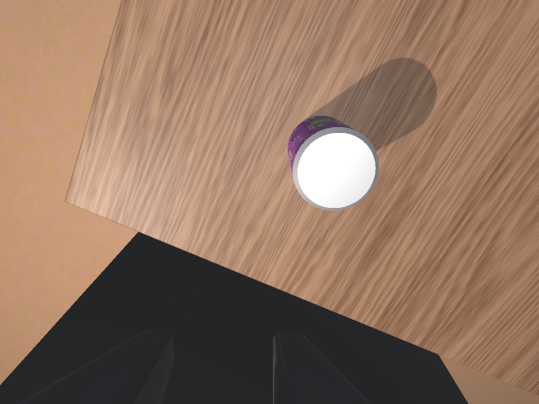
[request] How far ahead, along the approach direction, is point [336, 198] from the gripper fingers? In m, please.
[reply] 0.220 meters
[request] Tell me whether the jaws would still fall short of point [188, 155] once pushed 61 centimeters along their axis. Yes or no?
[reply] no
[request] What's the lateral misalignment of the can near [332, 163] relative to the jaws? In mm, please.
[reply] 61 millimeters to the right
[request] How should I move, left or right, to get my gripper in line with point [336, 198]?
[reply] right
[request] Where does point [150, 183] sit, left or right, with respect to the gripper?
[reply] left
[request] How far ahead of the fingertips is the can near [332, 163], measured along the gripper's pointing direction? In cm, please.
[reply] 21.9 centimeters
